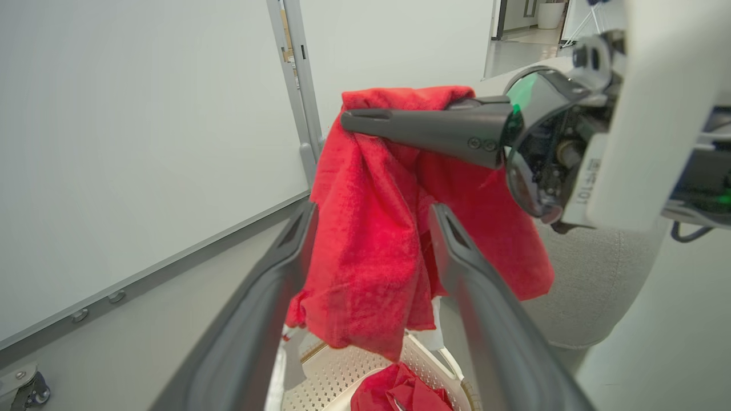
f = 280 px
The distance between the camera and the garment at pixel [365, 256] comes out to 126 millimetres.
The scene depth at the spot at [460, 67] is 1192 millimetres.
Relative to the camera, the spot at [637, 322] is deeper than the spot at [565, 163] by 452 millimetres.
